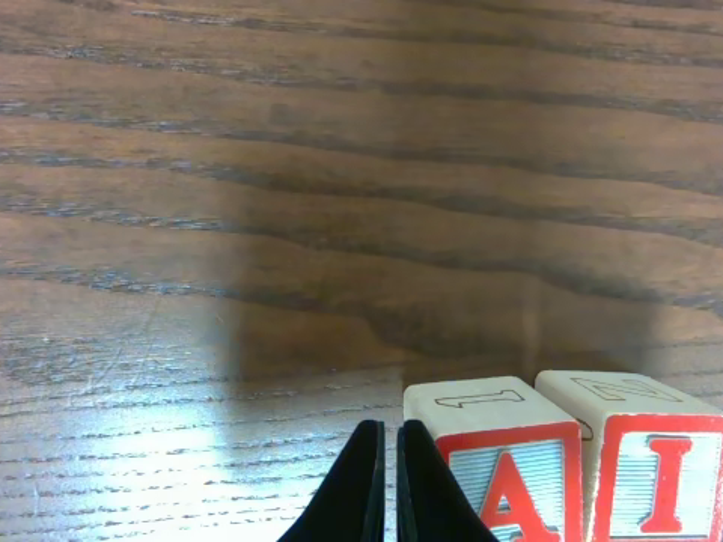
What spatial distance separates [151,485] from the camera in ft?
0.378

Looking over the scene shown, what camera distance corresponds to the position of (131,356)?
112 millimetres

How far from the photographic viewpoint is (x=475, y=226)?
0.385ft

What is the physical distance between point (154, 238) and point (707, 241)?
138 mm

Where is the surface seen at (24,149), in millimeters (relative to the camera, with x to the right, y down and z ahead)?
(-71, -26, 107)

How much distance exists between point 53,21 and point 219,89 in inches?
1.40

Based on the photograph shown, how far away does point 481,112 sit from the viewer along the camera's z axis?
11.5 centimetres

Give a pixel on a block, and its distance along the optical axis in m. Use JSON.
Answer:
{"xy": [500, 470], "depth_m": 0.090}

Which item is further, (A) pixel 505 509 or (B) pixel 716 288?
(B) pixel 716 288

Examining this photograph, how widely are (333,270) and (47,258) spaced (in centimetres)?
6.2

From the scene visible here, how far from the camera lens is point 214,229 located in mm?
112

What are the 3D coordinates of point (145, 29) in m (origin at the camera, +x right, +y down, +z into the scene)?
(-0.046, -0.052, 0.107)

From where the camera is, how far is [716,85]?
0.121 meters

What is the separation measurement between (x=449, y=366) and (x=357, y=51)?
0.077 meters

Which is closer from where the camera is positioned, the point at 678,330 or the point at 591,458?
the point at 591,458

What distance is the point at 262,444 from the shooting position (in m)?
0.117

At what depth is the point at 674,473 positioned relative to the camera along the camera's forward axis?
94 millimetres
